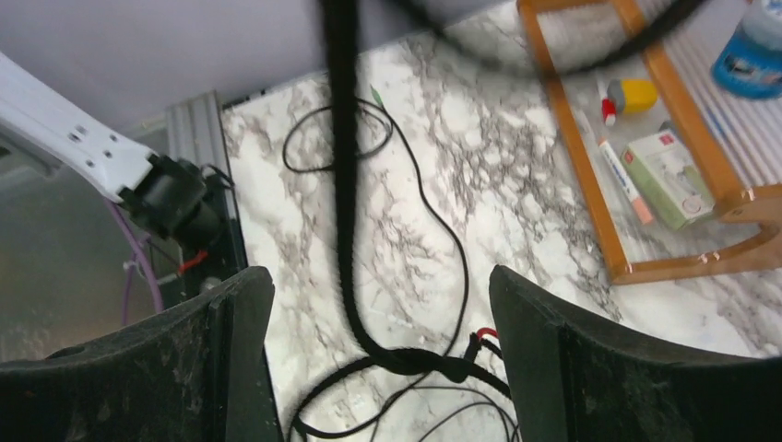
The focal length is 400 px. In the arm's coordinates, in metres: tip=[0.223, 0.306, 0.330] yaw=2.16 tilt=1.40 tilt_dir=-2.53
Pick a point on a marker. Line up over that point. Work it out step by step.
Marker: at (631, 192)
Spot straight below the gripper: (431, 391)
Gap right in the picture ≈ 0.247 m
Gap up in the picture ≈ 0.203 m
Picture right, in the arm's axes = (cos(yaw), sin(yaw)) = (cos(2.16), sin(2.16)) = (-0.556, 0.831)
Picture up, in the arm's axes = (-sin(yaw), cos(yaw)) = (-0.831, -0.556)
Move = gap right * picture right + gap up * picture up = 0.247 * (-0.556, 0.831) + 0.203 * (-0.831, -0.556) = (-0.306, 0.092) m
New position = tip + move = (0.223, 0.306) + (-0.306, 0.092) = (-0.083, 0.398) m
Distance to move = sqrt((-0.306)^2 + 0.092^2) = 0.320 m
Lined up before moving (within 0.02 m)? 0.320 >= 0.02, so no
